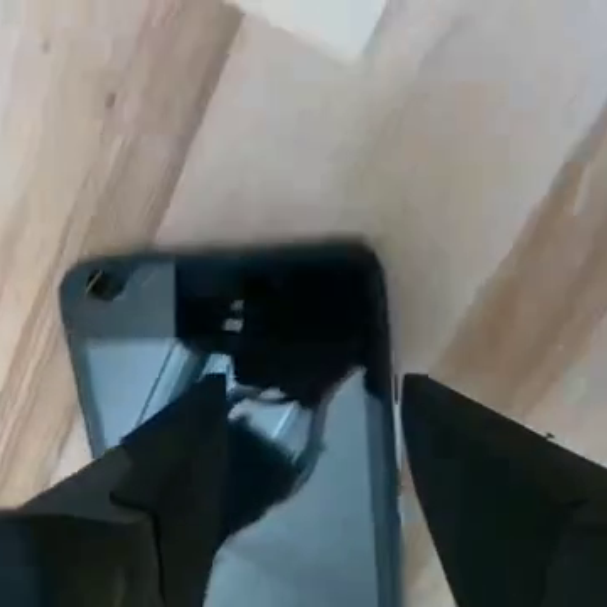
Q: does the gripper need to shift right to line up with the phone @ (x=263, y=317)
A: nope
